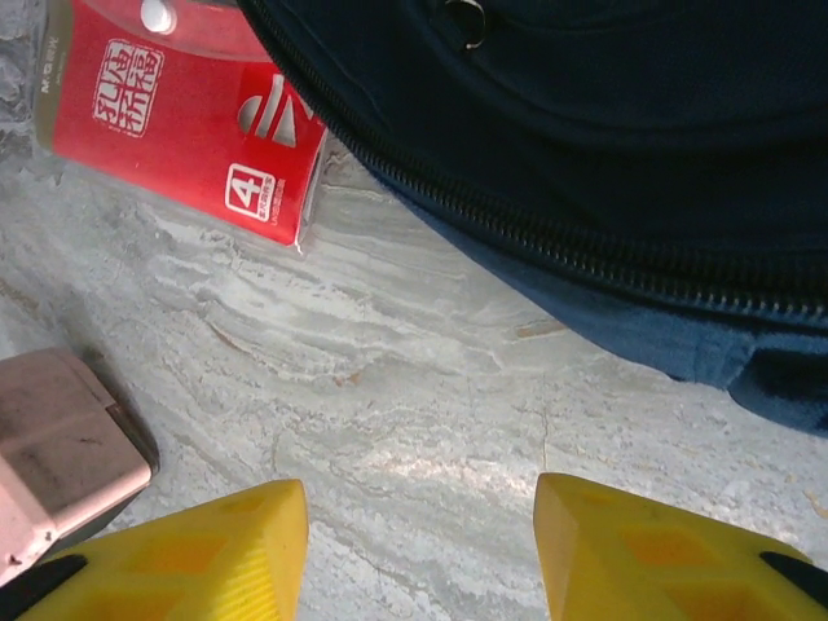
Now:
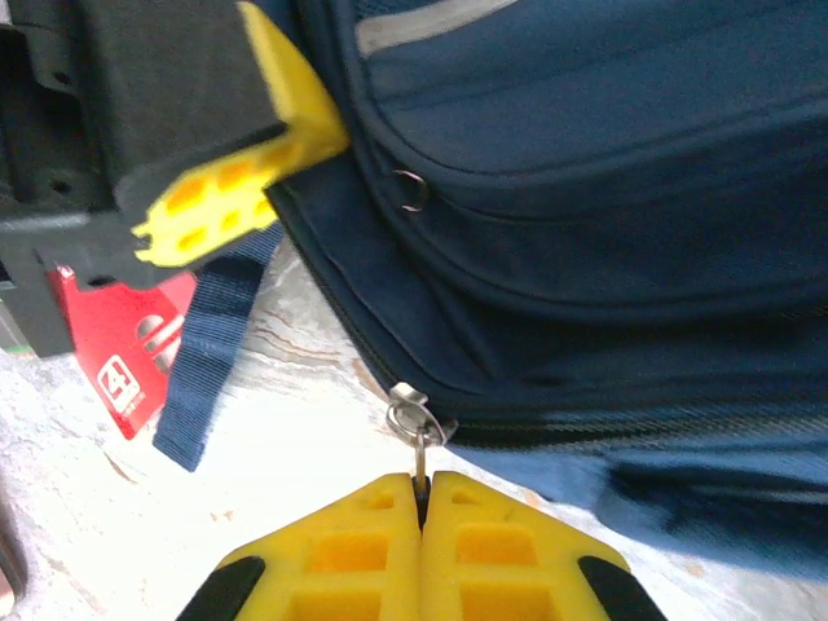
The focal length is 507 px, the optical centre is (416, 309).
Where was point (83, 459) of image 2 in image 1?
[187, 334]
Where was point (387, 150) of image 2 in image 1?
moved
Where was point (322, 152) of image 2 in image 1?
moved
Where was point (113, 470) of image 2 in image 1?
[221, 341]
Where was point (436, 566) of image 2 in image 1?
on the gripper
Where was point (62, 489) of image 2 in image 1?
[173, 366]
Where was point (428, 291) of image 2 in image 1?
moved
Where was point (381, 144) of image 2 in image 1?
moved
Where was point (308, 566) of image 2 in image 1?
on the gripper
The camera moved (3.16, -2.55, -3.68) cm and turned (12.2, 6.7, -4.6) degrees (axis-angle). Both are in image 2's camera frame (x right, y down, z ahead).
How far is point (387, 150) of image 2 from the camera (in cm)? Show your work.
Same point in image 1: it moved, so can't triangulate
Depth ≈ 13.6 cm
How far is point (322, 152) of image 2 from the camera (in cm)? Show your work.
Same point in image 1: it moved, so can't triangulate
Depth ≈ 12.0 cm
